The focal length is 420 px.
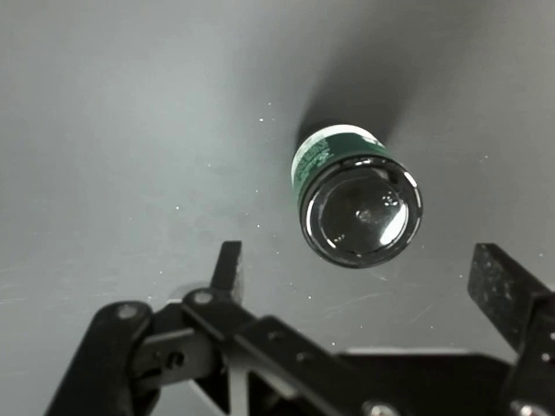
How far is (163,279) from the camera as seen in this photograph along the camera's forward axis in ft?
1.178

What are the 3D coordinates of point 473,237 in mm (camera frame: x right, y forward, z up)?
(164, 356, -25)

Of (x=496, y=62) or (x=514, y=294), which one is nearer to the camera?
(x=514, y=294)

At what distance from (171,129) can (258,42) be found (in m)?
0.087

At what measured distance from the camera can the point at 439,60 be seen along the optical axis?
300 mm

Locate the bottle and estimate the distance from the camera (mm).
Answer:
(357, 199), 209 mm

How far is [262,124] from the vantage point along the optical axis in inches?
12.31

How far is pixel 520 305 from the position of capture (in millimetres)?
127

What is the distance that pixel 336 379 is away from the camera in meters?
0.077

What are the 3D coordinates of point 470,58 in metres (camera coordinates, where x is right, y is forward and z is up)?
(0.136, 0.300, 0.106)

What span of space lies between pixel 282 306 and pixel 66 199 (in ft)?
0.647

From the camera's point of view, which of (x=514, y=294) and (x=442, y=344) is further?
(x=442, y=344)

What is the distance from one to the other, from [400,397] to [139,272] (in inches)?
12.38

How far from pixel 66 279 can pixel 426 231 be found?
30.2cm

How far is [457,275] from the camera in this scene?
37.0cm

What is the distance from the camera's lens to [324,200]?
20.7cm

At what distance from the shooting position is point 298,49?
0.294m

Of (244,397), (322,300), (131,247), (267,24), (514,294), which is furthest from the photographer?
(322,300)
